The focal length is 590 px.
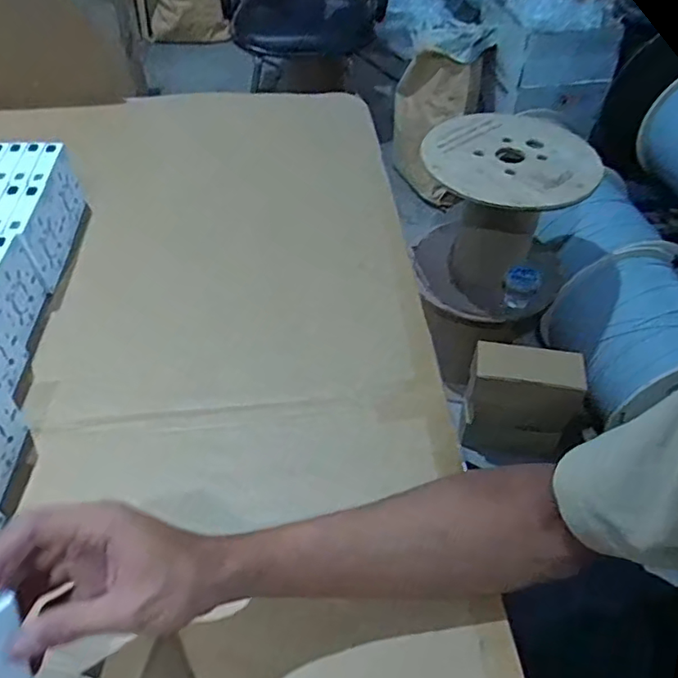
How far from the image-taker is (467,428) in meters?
1.327

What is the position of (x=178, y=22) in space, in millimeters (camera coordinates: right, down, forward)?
(-671, -1327, 2476)

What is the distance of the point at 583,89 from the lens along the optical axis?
183.6 cm

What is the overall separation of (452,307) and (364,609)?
906 millimetres

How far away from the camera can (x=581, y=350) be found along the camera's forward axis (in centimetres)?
122.3

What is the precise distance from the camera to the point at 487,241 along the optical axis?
126.1 cm

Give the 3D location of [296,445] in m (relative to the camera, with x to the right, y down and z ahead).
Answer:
(-0.038, 0.096, 0.536)

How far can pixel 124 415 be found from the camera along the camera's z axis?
0.555 meters

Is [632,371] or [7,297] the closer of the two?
[7,297]

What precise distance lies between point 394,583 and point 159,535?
0.522 feet

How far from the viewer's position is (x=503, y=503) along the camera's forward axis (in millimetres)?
421

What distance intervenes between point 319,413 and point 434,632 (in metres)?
0.212

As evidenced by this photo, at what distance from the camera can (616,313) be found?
123.3 cm

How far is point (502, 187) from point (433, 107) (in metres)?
0.890

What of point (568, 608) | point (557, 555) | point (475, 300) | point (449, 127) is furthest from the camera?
point (475, 300)

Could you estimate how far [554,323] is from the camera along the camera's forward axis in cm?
124.4

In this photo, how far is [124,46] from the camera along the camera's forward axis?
184.5cm

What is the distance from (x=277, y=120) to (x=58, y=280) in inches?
18.72

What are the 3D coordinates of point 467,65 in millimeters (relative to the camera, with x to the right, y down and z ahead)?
(385, -820, 1773)

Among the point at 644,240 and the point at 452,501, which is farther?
the point at 644,240

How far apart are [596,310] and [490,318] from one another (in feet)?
0.731

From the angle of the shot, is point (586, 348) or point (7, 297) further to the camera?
point (586, 348)

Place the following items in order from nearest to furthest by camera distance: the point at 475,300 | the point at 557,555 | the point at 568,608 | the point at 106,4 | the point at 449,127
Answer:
the point at 557,555, the point at 568,608, the point at 449,127, the point at 475,300, the point at 106,4
